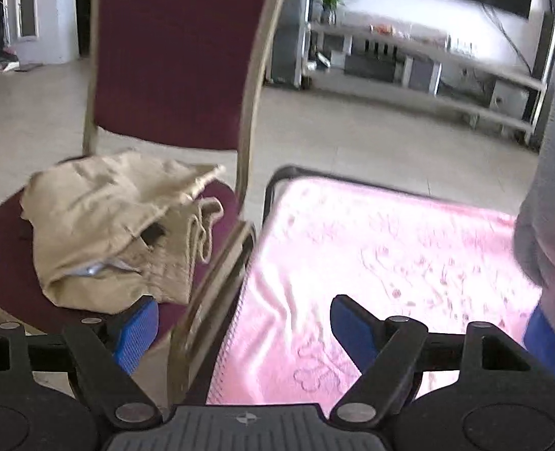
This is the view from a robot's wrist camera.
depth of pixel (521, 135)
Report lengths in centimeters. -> 219 centimeters
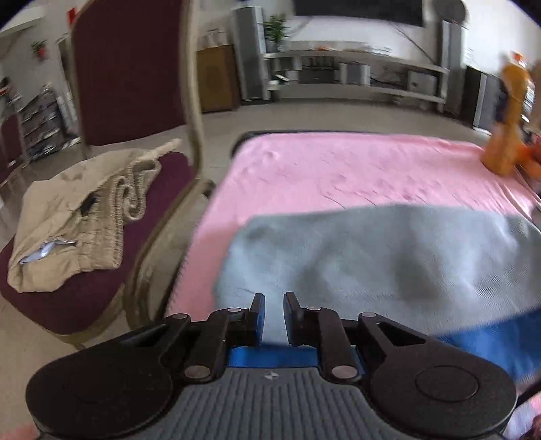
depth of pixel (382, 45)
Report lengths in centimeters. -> 159 centimeters
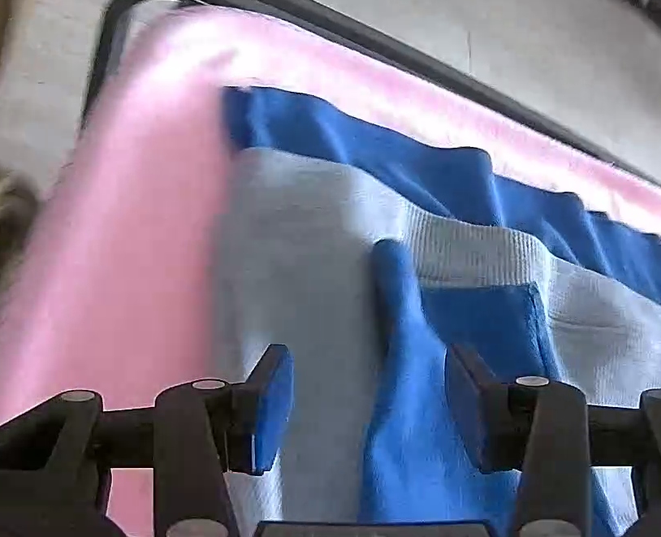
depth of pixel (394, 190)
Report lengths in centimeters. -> 33 centimeters
